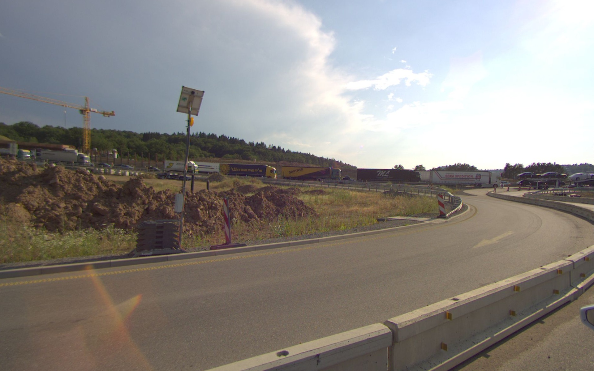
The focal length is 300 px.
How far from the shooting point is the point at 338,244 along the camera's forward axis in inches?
320

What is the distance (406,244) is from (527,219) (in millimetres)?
10796

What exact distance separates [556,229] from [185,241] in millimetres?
13111

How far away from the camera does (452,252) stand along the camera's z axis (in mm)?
7217

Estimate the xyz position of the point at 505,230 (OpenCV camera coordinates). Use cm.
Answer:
(736, 149, 1090)

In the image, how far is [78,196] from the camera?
11024mm

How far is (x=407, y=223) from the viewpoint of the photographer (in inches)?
469

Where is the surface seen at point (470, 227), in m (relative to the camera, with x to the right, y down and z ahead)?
(6.66, 1.47, 11.86)

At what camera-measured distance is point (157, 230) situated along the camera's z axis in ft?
21.9

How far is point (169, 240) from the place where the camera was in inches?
267

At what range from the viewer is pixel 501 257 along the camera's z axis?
6714mm

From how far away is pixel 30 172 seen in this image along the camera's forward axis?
11523 millimetres

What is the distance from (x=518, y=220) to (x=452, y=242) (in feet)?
26.8

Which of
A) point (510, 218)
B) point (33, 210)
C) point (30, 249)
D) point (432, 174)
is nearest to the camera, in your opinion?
point (30, 249)

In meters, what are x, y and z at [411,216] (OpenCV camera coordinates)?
(5.48, 1.37, 14.82)

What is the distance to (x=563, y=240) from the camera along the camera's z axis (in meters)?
8.88

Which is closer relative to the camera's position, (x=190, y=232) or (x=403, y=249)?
(x=403, y=249)

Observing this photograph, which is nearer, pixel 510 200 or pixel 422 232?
pixel 422 232

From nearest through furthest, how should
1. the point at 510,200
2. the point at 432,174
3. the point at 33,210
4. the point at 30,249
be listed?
the point at 30,249, the point at 33,210, the point at 510,200, the point at 432,174

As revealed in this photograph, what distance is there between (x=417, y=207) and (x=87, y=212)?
1709 centimetres

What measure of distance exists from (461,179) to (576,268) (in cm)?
8225

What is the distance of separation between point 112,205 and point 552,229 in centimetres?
1600

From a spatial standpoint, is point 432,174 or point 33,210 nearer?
point 33,210
